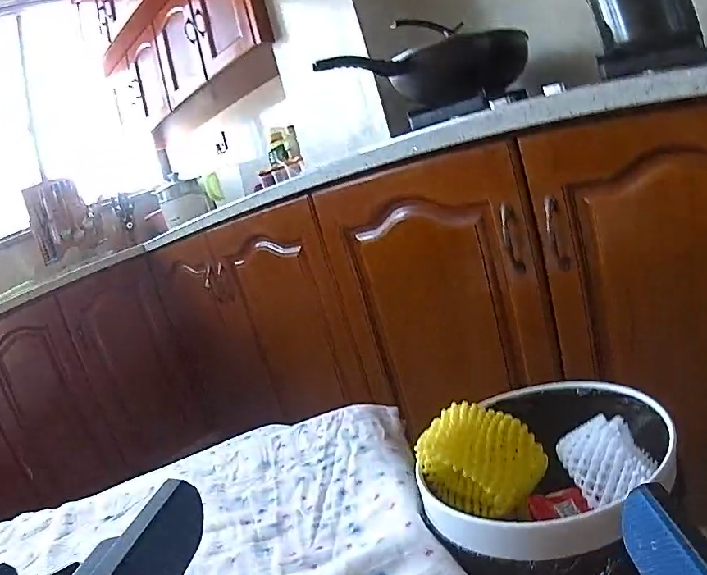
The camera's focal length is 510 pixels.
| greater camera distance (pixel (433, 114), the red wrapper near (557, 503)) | pixel (433, 114) |
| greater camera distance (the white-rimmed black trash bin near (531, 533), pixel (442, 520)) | pixel (442, 520) |
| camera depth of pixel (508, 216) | 73.5 centimeters |
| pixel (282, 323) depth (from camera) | 123.2 centimeters |
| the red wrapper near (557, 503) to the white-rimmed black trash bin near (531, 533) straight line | 7.0 centimeters |
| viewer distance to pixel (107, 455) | 150.1 centimeters |
